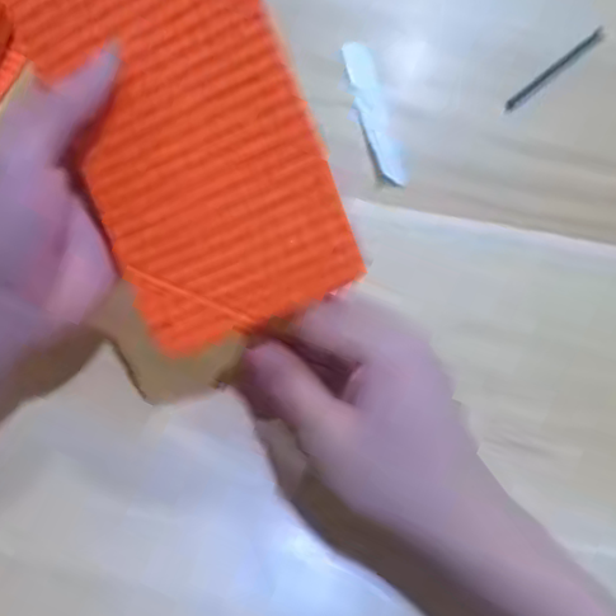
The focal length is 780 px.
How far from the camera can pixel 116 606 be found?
14.85 inches

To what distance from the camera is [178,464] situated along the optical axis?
403mm

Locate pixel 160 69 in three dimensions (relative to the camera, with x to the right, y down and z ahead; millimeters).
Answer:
(-62, -98, 328)

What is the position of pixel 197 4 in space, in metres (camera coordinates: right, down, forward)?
(-0.046, -0.122, 0.325)

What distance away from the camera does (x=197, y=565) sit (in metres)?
0.393

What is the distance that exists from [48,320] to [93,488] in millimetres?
100

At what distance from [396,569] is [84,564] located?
158 millimetres

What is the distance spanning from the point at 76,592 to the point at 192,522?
0.069 m

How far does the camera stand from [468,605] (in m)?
0.376

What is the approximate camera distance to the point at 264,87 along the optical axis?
33.2 cm

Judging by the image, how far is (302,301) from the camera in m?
0.346

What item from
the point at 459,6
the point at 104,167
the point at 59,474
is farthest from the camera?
the point at 459,6

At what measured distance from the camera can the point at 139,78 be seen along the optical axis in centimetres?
32.7

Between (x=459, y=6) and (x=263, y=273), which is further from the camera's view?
(x=459, y=6)

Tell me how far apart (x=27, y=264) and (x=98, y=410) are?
0.326 feet

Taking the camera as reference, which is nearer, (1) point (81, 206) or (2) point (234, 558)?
(1) point (81, 206)

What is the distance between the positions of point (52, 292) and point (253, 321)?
0.090m

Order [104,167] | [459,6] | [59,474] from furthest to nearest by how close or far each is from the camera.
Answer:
[459,6], [59,474], [104,167]

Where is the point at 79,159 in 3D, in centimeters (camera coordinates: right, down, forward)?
(-9.8, -6.3, 32.7)

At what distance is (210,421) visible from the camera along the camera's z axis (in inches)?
16.13

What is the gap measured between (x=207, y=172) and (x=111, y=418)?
14.2cm

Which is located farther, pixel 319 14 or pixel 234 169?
pixel 319 14

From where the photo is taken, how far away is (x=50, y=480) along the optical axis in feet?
1.237
